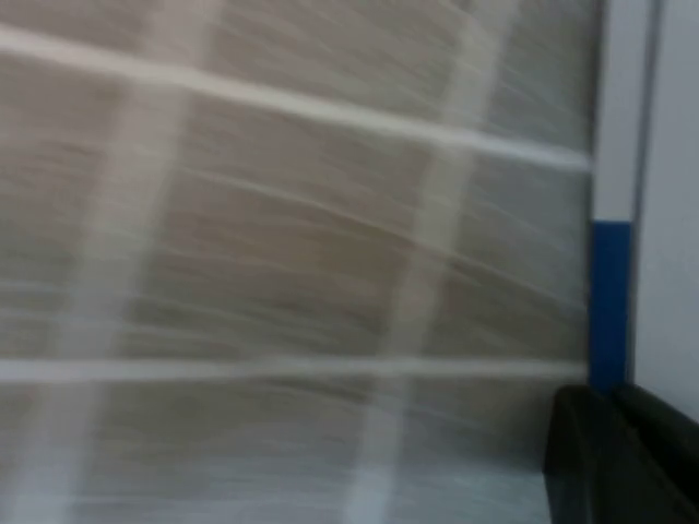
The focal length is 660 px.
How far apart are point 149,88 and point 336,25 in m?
0.033

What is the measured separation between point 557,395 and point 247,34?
0.078 metres

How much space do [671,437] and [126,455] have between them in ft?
0.256

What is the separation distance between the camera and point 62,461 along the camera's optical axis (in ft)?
0.311

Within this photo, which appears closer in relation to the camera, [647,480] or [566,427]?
[647,480]

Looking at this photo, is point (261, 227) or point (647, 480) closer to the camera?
point (647, 480)

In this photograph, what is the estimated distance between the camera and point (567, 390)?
0.110 metres

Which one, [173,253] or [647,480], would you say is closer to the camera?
[647,480]

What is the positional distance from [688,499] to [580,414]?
0.024 metres

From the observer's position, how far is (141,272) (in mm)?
99

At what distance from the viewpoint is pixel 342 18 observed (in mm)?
110

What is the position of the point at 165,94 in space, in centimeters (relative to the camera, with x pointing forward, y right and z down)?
(9.9, -2.7, -2.6)

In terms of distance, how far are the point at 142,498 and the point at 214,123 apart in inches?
2.28

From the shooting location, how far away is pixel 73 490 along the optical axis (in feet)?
0.314

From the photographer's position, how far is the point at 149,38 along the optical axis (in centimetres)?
9.8

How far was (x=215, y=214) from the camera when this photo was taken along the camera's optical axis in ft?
0.337

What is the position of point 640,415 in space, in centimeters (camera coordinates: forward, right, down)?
(9.9, 4.4, 2.1)

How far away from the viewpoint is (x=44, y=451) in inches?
3.70

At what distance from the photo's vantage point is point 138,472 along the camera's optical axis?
0.327 ft

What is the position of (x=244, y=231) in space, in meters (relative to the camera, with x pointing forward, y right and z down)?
(0.106, -0.016, -0.006)

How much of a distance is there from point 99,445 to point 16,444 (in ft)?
0.036
